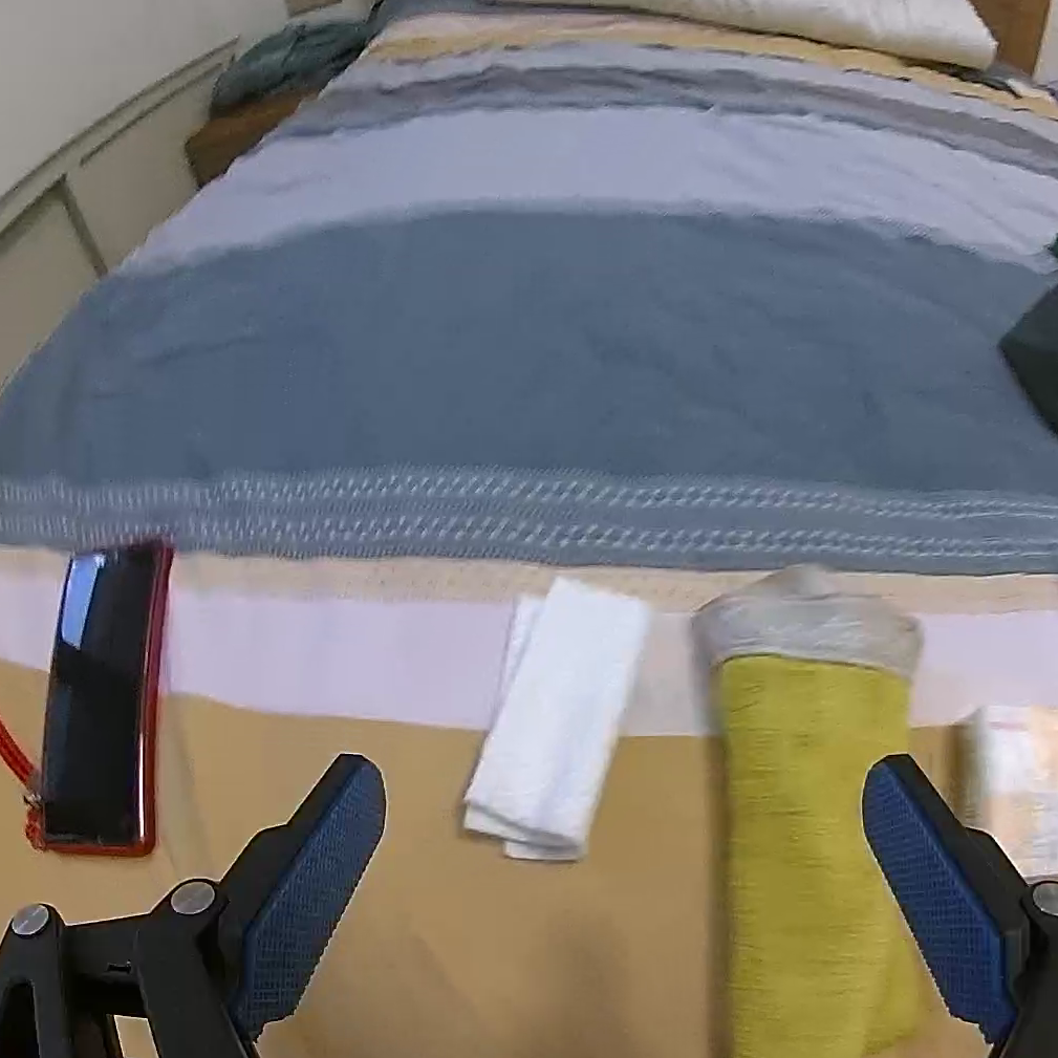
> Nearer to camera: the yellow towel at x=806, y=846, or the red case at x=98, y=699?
yellow towel
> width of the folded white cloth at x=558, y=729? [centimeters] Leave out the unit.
4.7
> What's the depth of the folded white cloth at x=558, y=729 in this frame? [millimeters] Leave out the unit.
229
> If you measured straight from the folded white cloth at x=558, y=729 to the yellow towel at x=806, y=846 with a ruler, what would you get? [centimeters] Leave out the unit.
9.6
